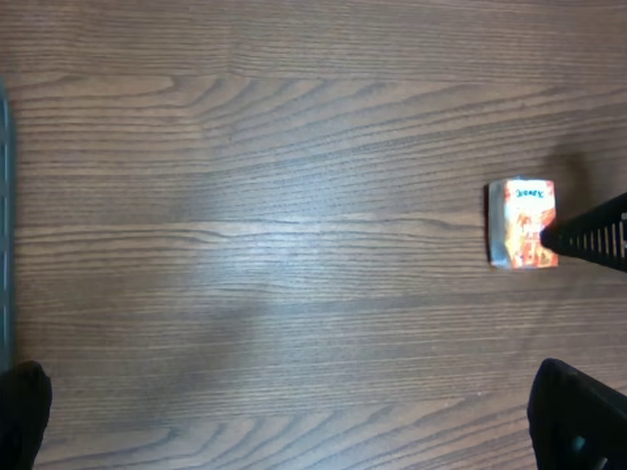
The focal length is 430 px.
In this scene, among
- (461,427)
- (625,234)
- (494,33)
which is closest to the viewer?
(625,234)

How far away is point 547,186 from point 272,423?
12.25 inches

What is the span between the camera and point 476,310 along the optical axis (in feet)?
1.286

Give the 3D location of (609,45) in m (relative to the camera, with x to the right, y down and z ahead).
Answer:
(0.293, -0.189, 0.447)

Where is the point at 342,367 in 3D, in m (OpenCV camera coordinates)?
(0.024, 0.111, 0.360)

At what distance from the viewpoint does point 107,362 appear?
315mm

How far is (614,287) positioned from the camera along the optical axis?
1.402ft

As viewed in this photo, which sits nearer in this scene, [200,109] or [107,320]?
[107,320]

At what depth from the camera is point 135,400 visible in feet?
1.045

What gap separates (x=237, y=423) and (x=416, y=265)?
0.201 metres

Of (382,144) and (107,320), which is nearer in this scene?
(107,320)

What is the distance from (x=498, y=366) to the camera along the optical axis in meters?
0.393

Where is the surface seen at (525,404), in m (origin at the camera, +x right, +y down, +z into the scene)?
(0.190, 0.152, 0.397)

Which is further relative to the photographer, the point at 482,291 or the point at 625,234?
the point at 482,291

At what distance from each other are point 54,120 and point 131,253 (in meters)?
0.122

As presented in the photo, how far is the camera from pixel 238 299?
34.3cm

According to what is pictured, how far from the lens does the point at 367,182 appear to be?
0.376 meters

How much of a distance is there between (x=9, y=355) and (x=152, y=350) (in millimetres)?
101

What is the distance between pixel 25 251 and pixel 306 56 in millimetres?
281

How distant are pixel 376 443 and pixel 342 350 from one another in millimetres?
84

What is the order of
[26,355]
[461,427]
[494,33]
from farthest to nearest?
[494,33], [461,427], [26,355]

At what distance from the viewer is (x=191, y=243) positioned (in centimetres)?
33.7

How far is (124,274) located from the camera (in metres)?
0.323
